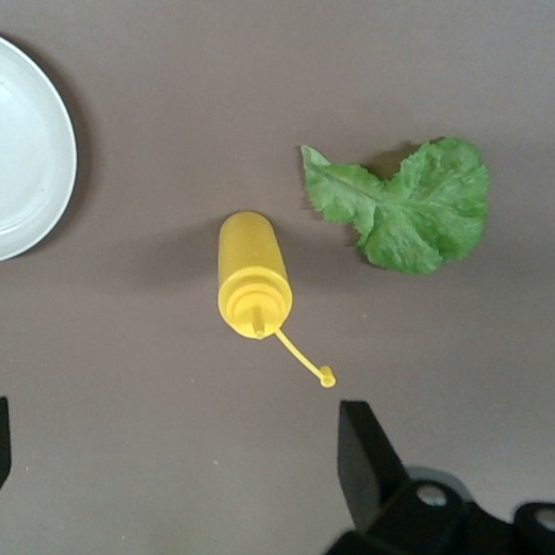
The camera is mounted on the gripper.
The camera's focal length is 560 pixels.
### If the image were rotated 90 degrees clockwise, would the leaf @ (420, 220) be above or below the yellow squeeze bottle @ (256, 294)?
a) below b) above
a)

### Which way should the leaf slide to get closer to the centre of the photo, right or left?
a) right b) left
b)

